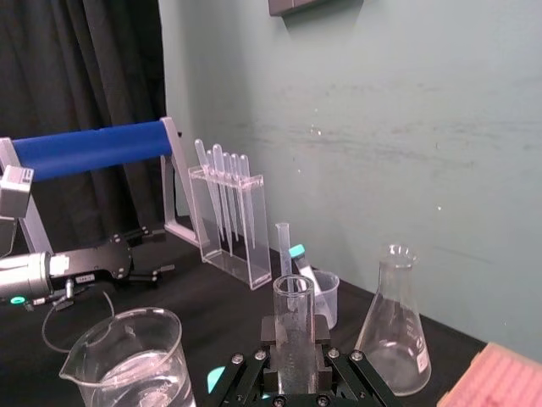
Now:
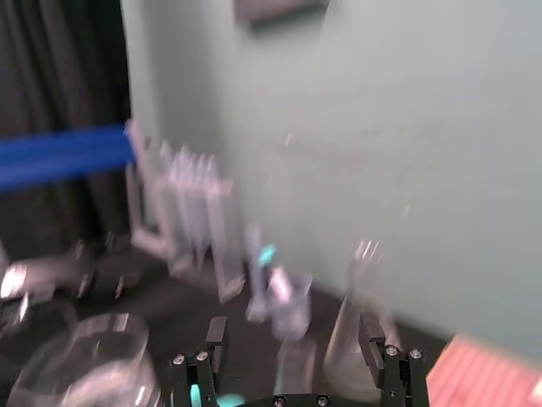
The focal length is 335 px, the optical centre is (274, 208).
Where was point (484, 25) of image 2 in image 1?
[490, 73]
